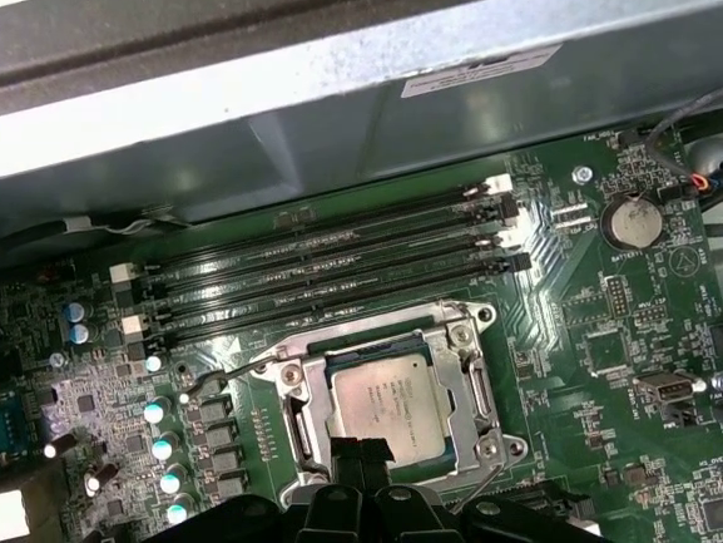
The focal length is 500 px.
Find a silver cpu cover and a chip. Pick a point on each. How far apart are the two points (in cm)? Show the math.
Silver cpu cover: at (412, 389), depth ≈ 19.4 cm
Chip: at (87, 404), depth ≈ 20.5 cm
Difference in the image plane ≈ 13.3 cm
Depth difference = 20.5 − 19.4 = 1.1 cm
Distance = √(difference in the image plane² + depth difference²) = √(13.3² + 1.1²) = 13.3 cm
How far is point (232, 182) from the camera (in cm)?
17.1
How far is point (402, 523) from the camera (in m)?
0.100
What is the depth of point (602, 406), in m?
0.200
